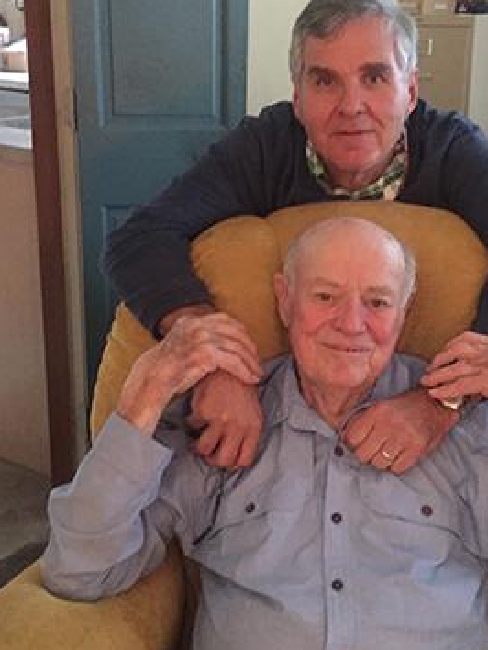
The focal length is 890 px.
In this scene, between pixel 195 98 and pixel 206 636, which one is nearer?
pixel 206 636

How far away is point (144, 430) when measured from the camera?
45.9 inches

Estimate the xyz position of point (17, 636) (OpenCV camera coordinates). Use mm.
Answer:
(-274, 377, 1102)

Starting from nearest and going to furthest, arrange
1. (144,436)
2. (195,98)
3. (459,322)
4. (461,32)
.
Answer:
(144,436) < (459,322) < (195,98) < (461,32)

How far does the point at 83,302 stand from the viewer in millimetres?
2506

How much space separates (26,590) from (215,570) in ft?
0.83

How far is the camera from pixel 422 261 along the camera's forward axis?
145cm

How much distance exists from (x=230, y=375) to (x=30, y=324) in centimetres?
156

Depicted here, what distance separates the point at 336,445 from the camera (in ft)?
4.12

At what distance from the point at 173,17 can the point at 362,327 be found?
1495 mm

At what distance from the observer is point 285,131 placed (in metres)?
1.63

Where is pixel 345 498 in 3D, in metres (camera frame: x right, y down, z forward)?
(0.14, 0.24, 1.23)

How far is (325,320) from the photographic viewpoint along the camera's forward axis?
123 centimetres

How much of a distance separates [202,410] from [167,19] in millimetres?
1489

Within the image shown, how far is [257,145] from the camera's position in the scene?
64.4 inches

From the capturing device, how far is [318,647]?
1.16 metres

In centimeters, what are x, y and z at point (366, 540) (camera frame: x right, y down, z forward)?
(17, 29, 121)

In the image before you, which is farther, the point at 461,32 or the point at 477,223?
the point at 461,32

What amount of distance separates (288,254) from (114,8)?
1299 millimetres

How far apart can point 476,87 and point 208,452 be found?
235 centimetres

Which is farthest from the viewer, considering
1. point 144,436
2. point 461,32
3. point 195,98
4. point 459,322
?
point 461,32

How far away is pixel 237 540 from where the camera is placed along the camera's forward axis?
4.08 feet
